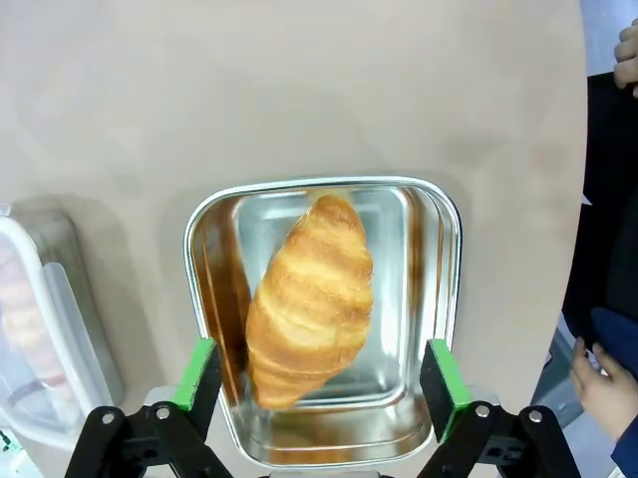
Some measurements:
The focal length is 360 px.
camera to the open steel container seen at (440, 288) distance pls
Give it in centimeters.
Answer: Depth: 18.4 centimeters.
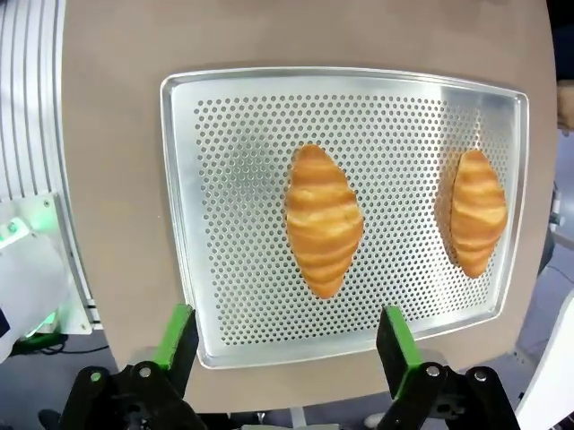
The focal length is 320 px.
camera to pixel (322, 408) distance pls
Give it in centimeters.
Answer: Depth: 156.8 centimeters.
